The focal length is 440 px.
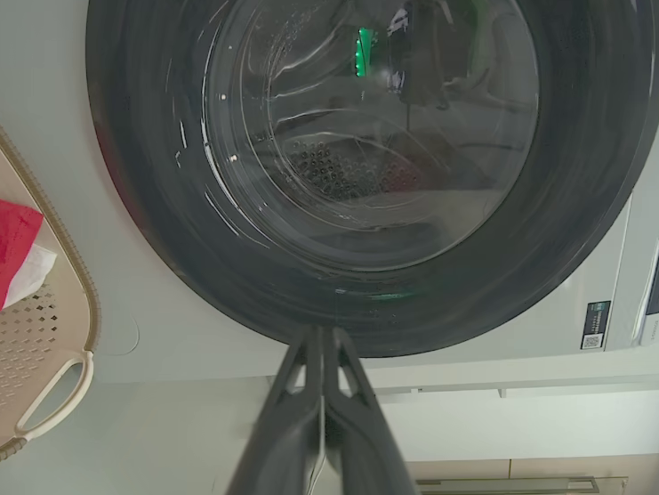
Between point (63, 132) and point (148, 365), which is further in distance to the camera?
point (148, 365)

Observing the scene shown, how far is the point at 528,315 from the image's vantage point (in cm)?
44.5

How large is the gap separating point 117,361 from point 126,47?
0.389m

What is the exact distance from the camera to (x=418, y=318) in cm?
43.8

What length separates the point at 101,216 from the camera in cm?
44.1

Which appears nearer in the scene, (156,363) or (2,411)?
(2,411)

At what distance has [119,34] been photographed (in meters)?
0.332

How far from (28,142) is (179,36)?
0.184 meters

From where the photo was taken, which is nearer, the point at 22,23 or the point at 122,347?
the point at 22,23

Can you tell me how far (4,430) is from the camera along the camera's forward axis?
1.100 ft

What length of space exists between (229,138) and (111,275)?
0.680 feet

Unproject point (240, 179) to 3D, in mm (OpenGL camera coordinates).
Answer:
(-87, 66, -430)

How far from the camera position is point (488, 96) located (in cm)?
38.6

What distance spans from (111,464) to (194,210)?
485 mm

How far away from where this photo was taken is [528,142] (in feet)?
1.261

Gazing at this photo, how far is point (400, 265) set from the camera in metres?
0.442

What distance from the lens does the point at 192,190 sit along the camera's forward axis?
400 millimetres

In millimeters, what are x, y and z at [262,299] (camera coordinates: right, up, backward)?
(-68, -54, -439)

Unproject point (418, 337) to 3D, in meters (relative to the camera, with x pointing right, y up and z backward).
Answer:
(0.090, -0.092, -0.437)

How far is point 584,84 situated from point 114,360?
0.583m

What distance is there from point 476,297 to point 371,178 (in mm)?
156
